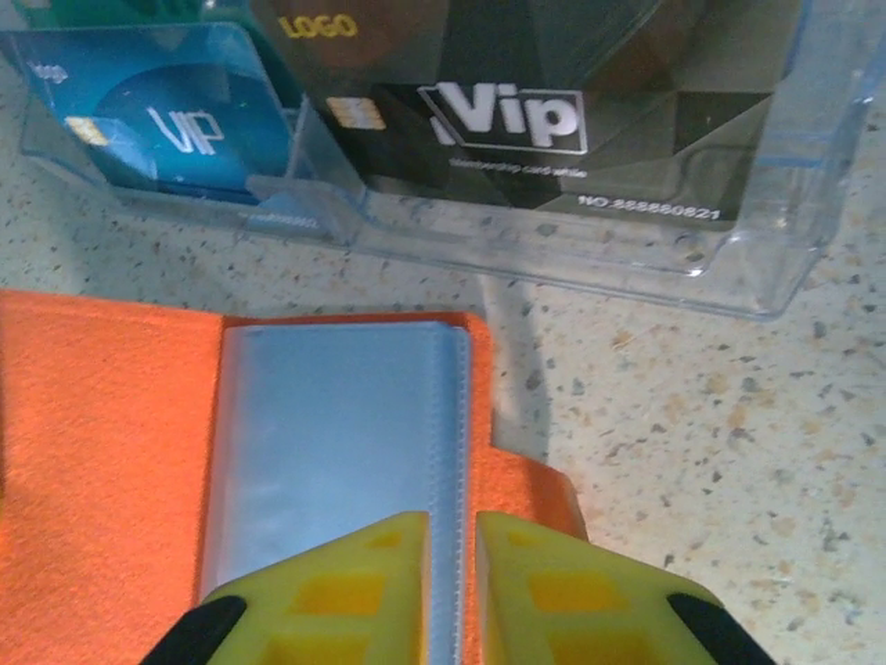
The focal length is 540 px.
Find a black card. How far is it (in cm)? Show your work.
Pixel: (554, 126)
Edge pixels: (320, 114), (767, 114)
Size in the image = 767 - 320 = 447 px
Real size ≈ 8.4 cm
Depth = focal length * real size / size in the image = 540 * 8.4 / 447 = 10.1 cm
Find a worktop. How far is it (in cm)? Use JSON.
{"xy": [721, 444], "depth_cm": 10.5}
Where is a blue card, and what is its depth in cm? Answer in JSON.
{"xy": [166, 132], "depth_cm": 13.5}
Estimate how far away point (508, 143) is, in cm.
10.4
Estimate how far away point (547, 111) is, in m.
0.093
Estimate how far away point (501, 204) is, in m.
0.124
